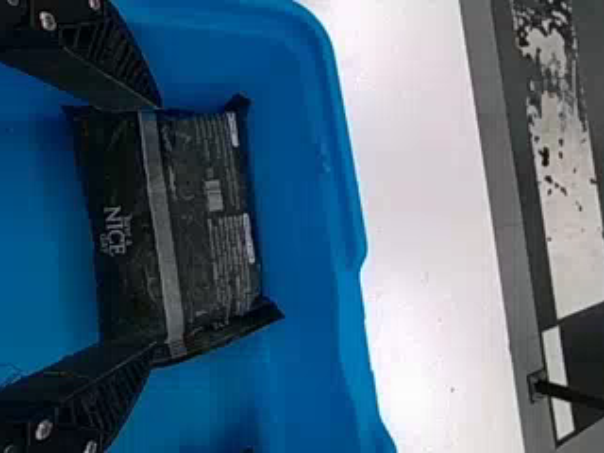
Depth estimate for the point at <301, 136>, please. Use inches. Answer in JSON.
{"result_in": 8}
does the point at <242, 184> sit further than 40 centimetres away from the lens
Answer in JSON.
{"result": false}
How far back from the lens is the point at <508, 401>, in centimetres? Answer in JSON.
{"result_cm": 33}
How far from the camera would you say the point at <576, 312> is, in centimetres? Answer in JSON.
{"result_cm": 161}
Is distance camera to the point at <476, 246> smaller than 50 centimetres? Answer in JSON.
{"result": true}
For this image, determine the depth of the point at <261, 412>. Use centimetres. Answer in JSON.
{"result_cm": 24}
